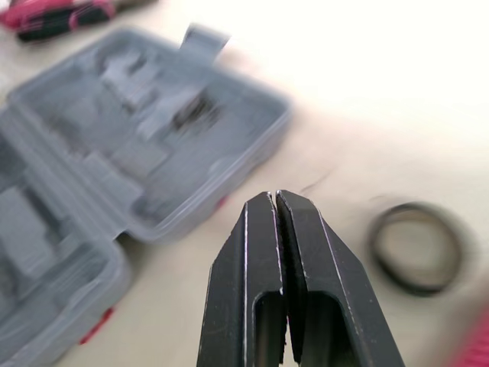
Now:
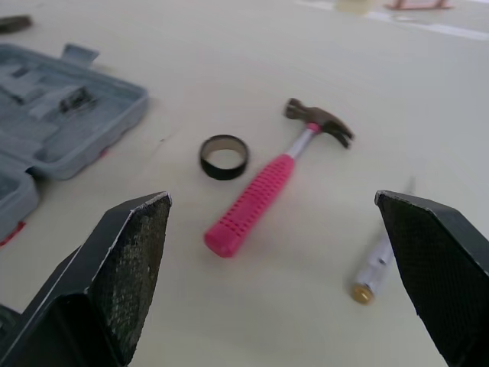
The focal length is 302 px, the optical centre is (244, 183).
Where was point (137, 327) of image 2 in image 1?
on the gripper
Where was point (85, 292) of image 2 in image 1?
on the gripper
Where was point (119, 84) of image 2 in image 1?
[251, 89]
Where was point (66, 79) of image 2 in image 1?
[185, 76]
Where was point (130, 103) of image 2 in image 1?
[264, 121]
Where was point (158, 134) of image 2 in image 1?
[302, 178]
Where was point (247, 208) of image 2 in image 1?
out of view
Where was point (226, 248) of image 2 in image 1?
out of view
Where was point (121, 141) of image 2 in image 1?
[247, 184]
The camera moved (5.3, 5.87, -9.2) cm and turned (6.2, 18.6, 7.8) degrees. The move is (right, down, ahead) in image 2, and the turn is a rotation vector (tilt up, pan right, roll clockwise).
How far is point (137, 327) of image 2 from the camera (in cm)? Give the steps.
Same point in image 1: it moves with the camera, so can't triangulate
Depth by eye ≈ 7.1 cm
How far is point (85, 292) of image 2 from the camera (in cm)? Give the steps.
Same point in image 1: it moves with the camera, so can't triangulate
Depth by eye ≈ 5.4 cm
